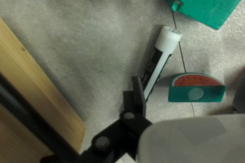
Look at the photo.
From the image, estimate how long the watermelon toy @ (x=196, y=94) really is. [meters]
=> about 0.052 m
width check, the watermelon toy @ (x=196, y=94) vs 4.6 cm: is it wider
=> no
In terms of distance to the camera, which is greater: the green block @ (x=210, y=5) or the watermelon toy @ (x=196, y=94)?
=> the watermelon toy
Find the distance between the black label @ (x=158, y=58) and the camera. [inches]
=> about 6.3 in
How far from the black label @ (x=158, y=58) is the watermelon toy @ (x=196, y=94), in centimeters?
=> about 5.2 cm
